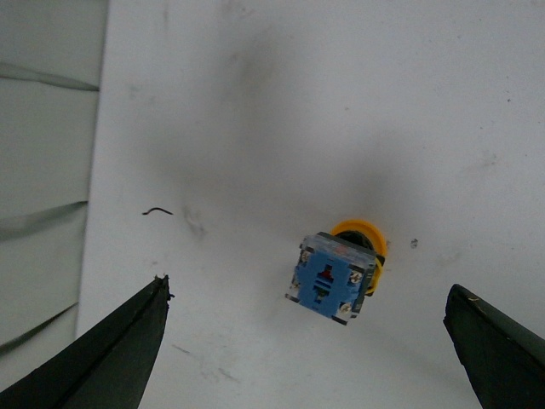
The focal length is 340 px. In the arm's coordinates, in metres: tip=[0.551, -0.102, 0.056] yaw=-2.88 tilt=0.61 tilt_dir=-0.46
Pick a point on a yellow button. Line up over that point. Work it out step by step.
Yellow button: at (334, 278)
Spot straight below the gripper: (379, 219)
Offset right in the picture ≈ -0.006 m
Offset up in the picture ≈ -0.017 m
Picture right, in the arm's axes = (cos(yaw), sin(yaw)) = (cos(-2.88), sin(-2.88)) = (-0.966, -0.259)
Picture up, in the arm's axes = (-sin(yaw), cos(yaw)) = (0.259, -0.966)
Move = offset right * picture right + offset up * picture up = -0.006 * (-0.966, -0.259) + (-0.017) * (0.259, -0.966) = (0.001, 0.018) m
Goal = tip + move = (0.551, -0.102) + (0.001, 0.018) = (0.552, -0.084) m
Distance to move = sqrt(0.001^2 + 0.018^2) = 0.018 m
Lined up already (within 0.02 m)? 0.018 < 0.02, so yes
